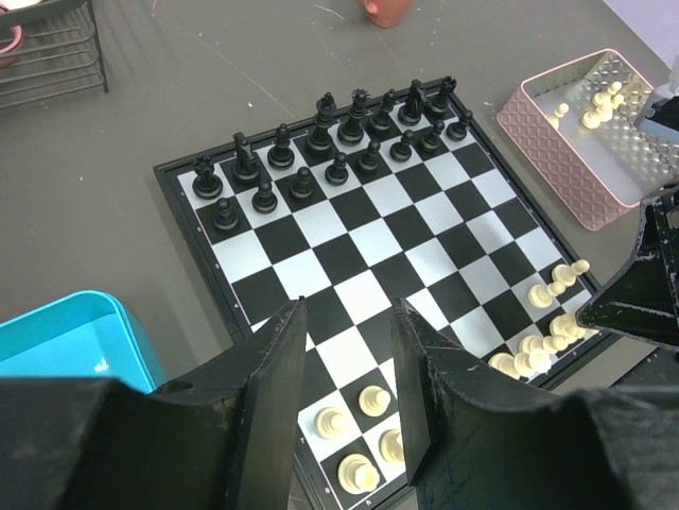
Prompt: Is the board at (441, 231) left or right of the robot hand?
Response: right

Prompt: 10cm forward along the gripper axis — would that still leave it short of the blue plastic tray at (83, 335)? Reply YES or NO.
Response: NO.

Prompt: Which side would I find the blue plastic tray on relative to my fingers, left or right?
Response: left

Prompt: From the tips of the fingers, how far forward along the approach axis is the board, in cm? Number only.
Response: 17.7

